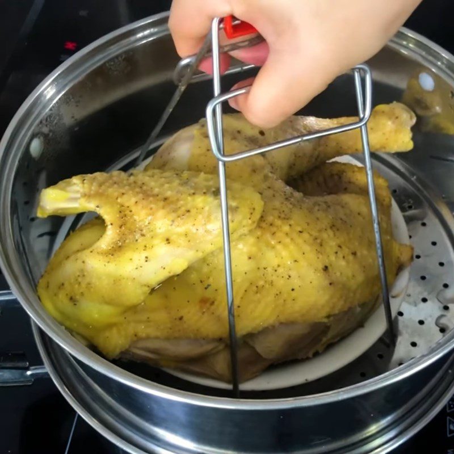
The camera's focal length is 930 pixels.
> What depth does the camera see the metal tong at, in m? Digits only.
0.471
> What is the longest measurement of the metal tong, in m? Digits only.
0.200
